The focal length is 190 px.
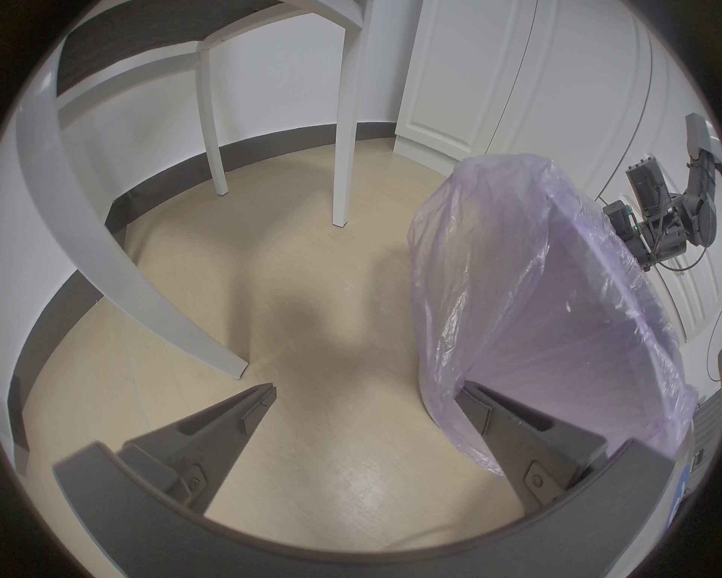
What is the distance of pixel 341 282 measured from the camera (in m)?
0.318

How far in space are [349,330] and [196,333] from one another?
0.620 feet

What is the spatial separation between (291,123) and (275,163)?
0.184m

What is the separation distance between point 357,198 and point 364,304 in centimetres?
32.0

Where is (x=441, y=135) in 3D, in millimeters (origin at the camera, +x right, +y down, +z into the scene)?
(311, -594, 589)

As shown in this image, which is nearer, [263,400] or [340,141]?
[263,400]

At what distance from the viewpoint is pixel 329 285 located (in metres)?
0.312

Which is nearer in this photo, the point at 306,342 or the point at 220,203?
the point at 306,342

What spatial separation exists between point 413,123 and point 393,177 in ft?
1.034

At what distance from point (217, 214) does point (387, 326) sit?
467mm

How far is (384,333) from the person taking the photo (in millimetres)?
276

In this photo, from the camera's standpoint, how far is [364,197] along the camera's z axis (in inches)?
19.20

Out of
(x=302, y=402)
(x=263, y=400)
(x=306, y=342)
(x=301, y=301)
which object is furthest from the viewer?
(x=301, y=301)

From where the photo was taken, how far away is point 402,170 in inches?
25.64

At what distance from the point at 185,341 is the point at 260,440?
0.485 feet

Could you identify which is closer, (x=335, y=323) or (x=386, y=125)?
(x=335, y=323)

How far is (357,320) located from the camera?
282 millimetres

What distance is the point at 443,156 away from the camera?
0.644 metres

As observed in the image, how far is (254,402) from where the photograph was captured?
0.239 ft

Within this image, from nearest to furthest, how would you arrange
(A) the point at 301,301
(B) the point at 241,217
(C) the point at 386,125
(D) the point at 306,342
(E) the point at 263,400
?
1. (E) the point at 263,400
2. (D) the point at 306,342
3. (A) the point at 301,301
4. (B) the point at 241,217
5. (C) the point at 386,125

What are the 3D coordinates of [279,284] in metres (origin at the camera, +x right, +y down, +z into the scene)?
(-0.131, -0.009, 0.299)

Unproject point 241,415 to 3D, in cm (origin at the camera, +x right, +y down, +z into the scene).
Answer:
(-4.8, 5.1, 6.2)

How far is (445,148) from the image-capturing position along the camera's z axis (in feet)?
2.003
